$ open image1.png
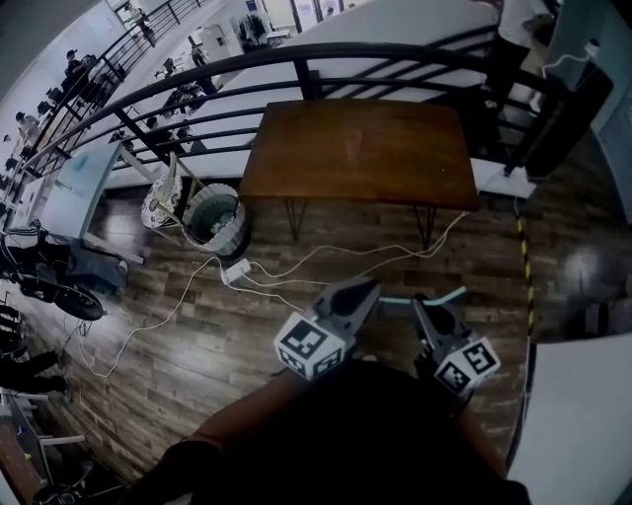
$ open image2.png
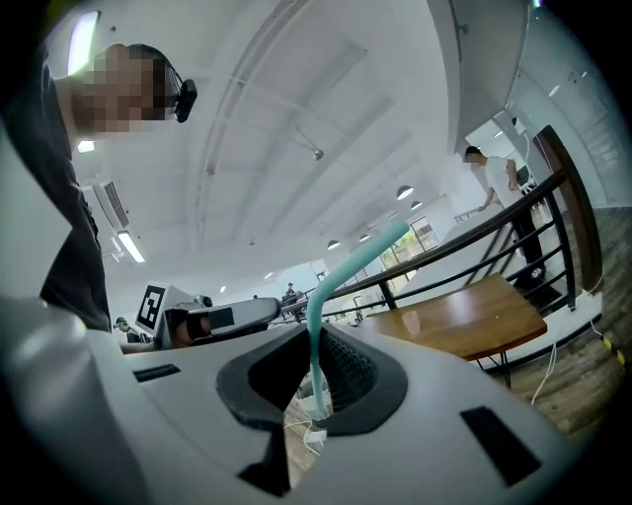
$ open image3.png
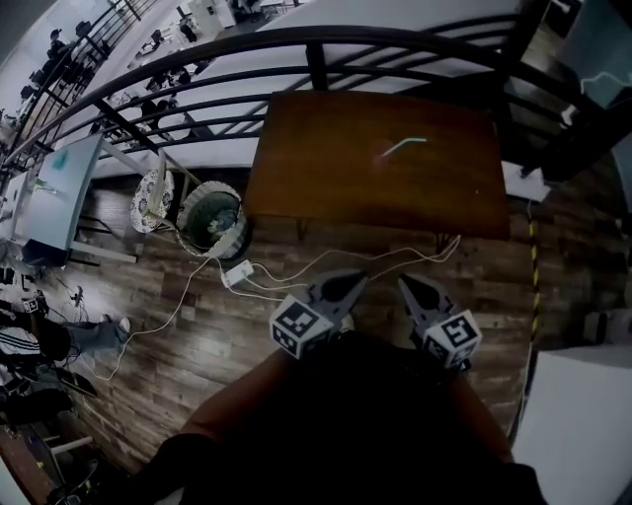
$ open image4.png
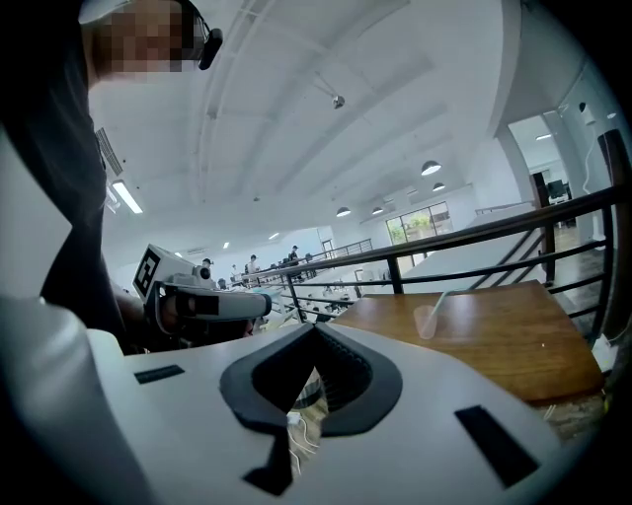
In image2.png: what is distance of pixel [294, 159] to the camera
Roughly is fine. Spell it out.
three hundred four centimetres

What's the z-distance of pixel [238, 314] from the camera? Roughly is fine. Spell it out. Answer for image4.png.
thirteen centimetres

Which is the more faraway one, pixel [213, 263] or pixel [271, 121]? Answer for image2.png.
pixel [213, 263]

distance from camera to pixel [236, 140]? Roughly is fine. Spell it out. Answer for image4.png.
two hundred forty-four centimetres

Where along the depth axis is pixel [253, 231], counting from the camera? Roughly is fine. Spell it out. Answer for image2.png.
four hundred eighty-nine centimetres

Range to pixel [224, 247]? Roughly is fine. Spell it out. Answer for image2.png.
four hundred seventy-seven centimetres

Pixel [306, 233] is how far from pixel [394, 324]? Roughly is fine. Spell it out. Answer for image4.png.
six hundred fifteen centimetres

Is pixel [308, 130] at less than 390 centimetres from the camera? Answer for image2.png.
yes

